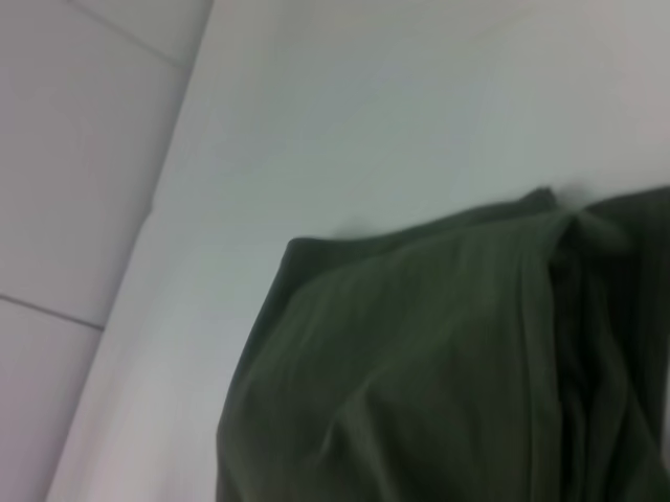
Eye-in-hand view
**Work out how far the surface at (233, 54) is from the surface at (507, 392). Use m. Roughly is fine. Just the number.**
0.67

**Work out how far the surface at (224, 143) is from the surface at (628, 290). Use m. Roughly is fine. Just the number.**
0.54

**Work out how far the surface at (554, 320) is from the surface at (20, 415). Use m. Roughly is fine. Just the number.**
0.71

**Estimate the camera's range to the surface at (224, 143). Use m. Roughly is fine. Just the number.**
0.71

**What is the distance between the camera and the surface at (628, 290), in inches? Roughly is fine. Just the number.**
10

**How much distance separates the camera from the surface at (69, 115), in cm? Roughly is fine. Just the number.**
83

